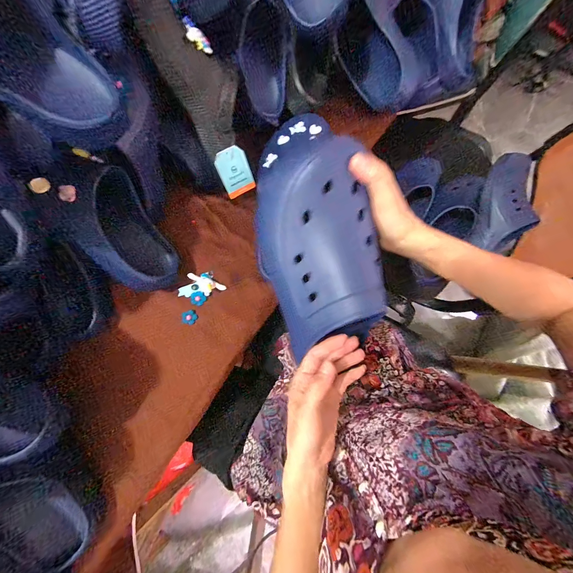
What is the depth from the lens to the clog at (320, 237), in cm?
31.3
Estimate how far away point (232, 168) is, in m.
0.452
